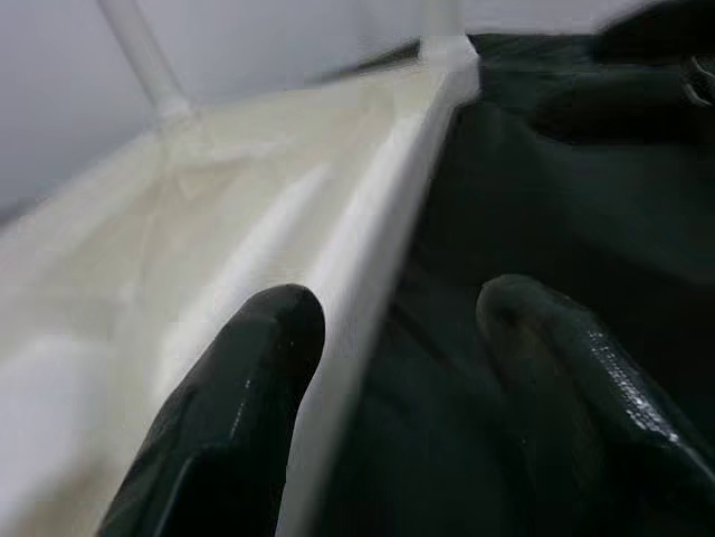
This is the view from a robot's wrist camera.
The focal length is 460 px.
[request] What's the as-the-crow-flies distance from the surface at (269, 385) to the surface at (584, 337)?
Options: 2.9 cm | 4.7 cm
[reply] 4.7 cm
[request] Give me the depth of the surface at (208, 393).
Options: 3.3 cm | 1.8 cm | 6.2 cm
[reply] 6.2 cm
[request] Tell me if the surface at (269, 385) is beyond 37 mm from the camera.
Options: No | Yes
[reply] Yes
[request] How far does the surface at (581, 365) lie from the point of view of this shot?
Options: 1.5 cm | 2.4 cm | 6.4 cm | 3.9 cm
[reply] 6.4 cm
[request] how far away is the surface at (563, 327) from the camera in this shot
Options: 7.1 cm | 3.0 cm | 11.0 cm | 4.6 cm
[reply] 7.1 cm
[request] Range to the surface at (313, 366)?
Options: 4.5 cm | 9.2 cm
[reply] 9.2 cm
